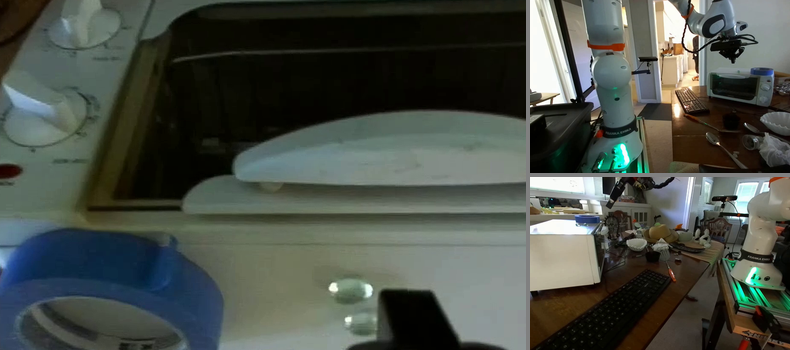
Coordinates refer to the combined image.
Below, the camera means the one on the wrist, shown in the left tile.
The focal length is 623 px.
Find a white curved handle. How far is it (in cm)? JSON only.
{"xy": [423, 151], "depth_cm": 22.7}
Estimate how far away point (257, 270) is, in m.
0.286
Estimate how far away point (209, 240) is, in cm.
27.0
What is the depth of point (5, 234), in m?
0.274
